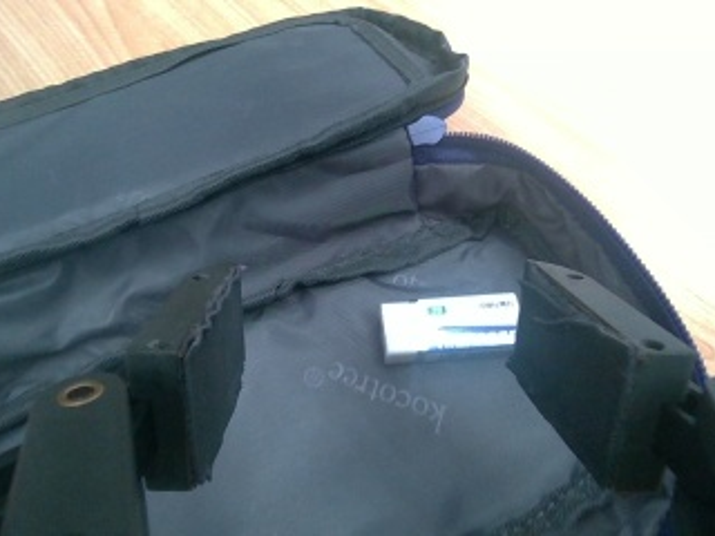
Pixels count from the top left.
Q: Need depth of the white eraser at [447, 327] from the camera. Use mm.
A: I'd say 149 mm.
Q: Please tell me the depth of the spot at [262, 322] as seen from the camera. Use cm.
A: About 15.8 cm from the camera.
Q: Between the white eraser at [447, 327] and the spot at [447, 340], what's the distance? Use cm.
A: approx 0.4 cm
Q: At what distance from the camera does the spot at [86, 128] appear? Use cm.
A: 17.5 cm from the camera.
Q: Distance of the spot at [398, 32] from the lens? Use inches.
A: Looks like 8.0 in.
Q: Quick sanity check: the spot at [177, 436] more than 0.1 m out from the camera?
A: no
